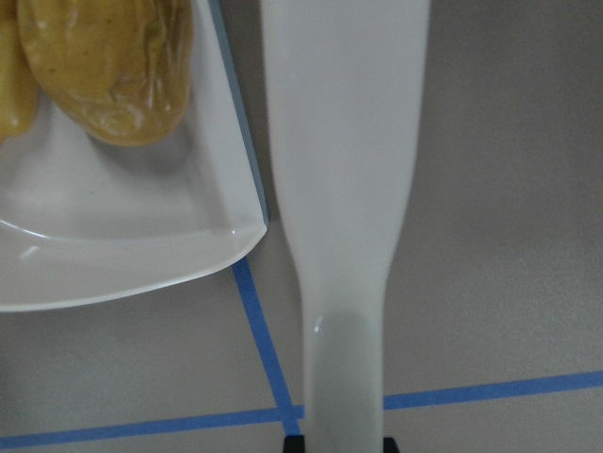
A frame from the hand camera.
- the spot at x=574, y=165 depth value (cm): 19.8
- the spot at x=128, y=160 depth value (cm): 22.7
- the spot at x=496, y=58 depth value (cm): 18.8
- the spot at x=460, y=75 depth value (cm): 19.3
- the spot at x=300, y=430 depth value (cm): 27.1
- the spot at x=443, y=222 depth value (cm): 21.5
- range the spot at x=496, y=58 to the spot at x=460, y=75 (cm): 1.6
